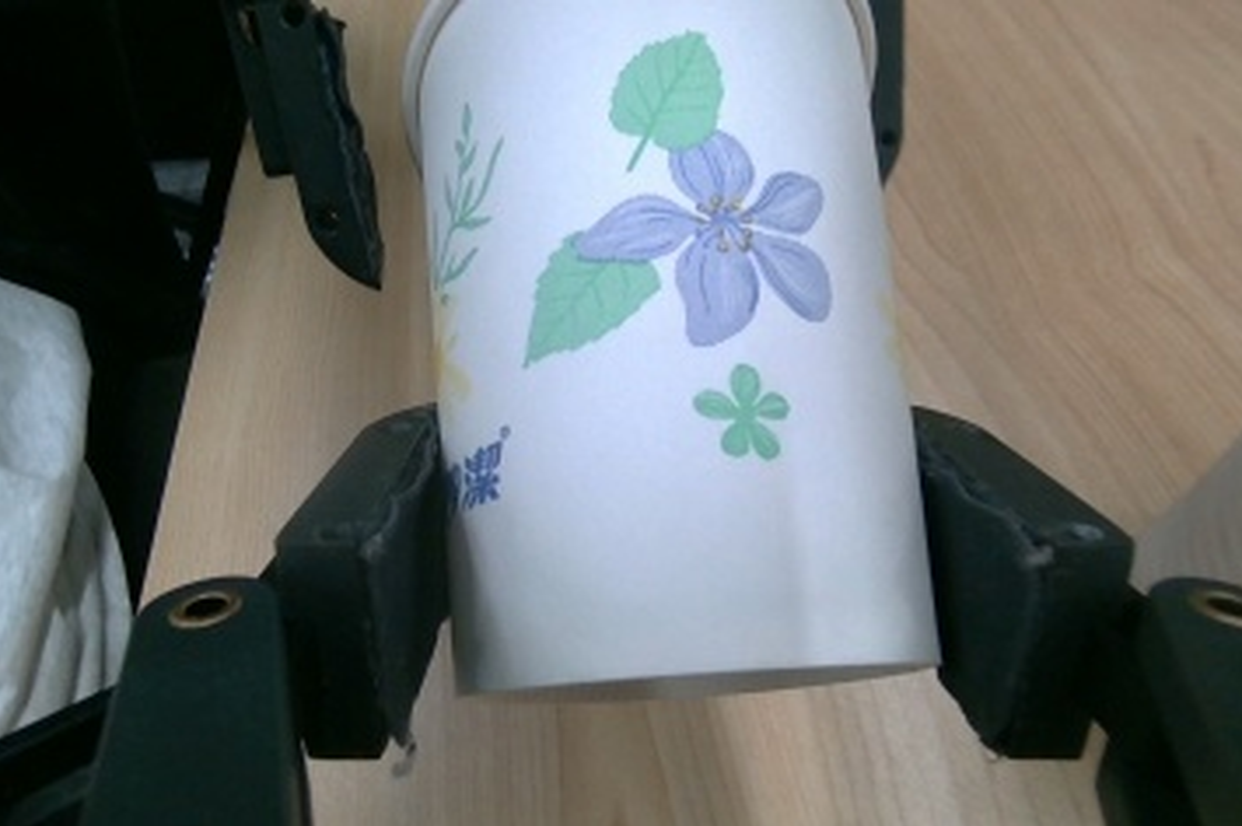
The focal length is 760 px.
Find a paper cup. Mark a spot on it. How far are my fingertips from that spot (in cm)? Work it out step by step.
Where the fingertips would meet: pixel (663, 477), depth ≈ 11.2 cm
Paper cup: pixel (690, 526), depth ≈ 7.0 cm
Ahead = object depth - fingertip depth = 7.0 - 11.2 = -4.2 cm
Right of the fingertips ≈ -0.1 cm
Down from the fingertips ≈ 0.1 cm
Distance = √(ahead² + right² + down²) = √((-4.2)² + (-0.1)² + 0.1²) = 4.2 cm
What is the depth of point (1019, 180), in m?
0.253
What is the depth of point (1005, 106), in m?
0.274
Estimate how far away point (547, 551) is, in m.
0.074
